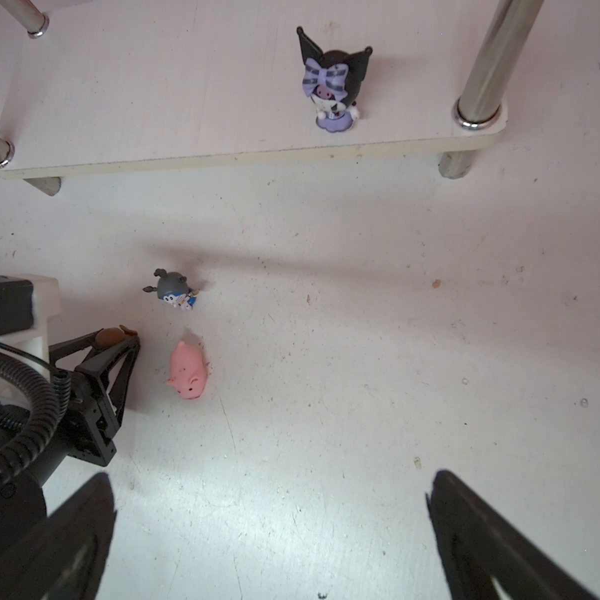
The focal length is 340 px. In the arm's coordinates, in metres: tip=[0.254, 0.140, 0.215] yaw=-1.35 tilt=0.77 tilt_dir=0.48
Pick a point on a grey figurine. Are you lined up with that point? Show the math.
Grey figurine: at (174, 292)
Going straight down, the gripper lands at: (327, 431)
Gap right in the picture ≈ -0.135 m
Gap up in the picture ≈ 0.112 m
Picture right, in the arm's axes = (cos(yaw), sin(yaw)) = (cos(-1.35), sin(-1.35)) = (0.219, -0.976)
Picture up, in the arm's axes = (-sin(yaw), cos(yaw)) = (0.976, 0.219)
Move = gap right × picture right + gap up × picture up = -0.135 × (0.219, -0.976) + 0.112 × (0.976, 0.219) = (0.080, 0.156) m
New position = tip + move = (0.254, 0.140) + (0.080, 0.156) = (0.334, 0.296) m
Distance to move = √(0.080² + 0.156²) = 0.175 m
Lined up (within 0.02 m)? 0.175 ≥ 0.02, so no
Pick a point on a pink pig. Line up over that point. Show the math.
Pink pig: at (187, 367)
Going straight down, the gripper lands at: (327, 431)
Gap right in the picture ≈ -0.123 m
Gap up in the picture ≈ 0.049 m
Picture right, in the arm's axes = (cos(yaw), sin(yaw)) = (cos(-1.35), sin(-1.35)) = (0.219, -0.976)
Picture up, in the arm's axes = (-sin(yaw), cos(yaw)) = (0.976, 0.219)
Move = gap right × picture right + gap up × picture up = -0.123 × (0.219, -0.976) + 0.049 × (0.976, 0.219) = (0.021, 0.131) m
New position = tip + move = (0.254, 0.140) + (0.021, 0.131) = (0.275, 0.271) m
Distance to move = √(0.021² + 0.131²) = 0.133 m
Lined up before the move (within 0.02 m)? 0.133 ≥ 0.02, so no
